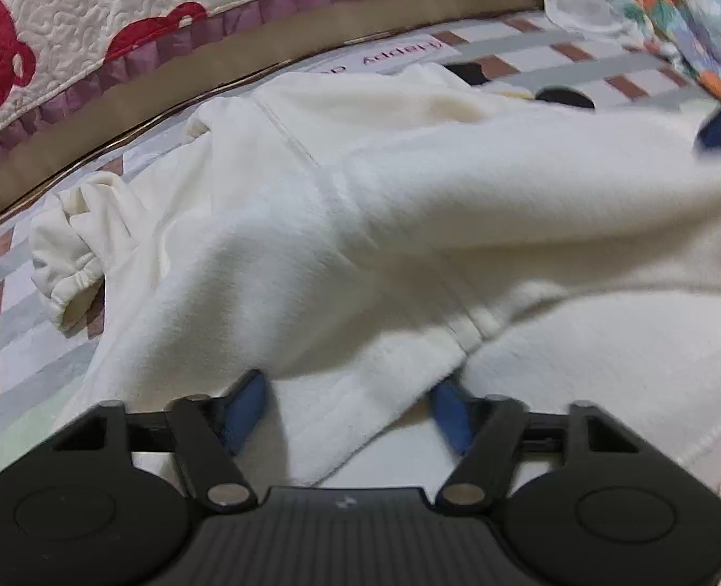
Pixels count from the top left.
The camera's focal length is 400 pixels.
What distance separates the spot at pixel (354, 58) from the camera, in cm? About 58.1cm
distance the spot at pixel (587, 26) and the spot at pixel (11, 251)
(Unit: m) About 1.179m
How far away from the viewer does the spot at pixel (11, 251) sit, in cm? About 45.6cm
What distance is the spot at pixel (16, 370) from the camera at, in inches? About 13.7in
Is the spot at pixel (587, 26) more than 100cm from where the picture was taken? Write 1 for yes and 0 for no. 0
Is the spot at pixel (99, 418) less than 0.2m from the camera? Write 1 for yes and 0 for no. 1
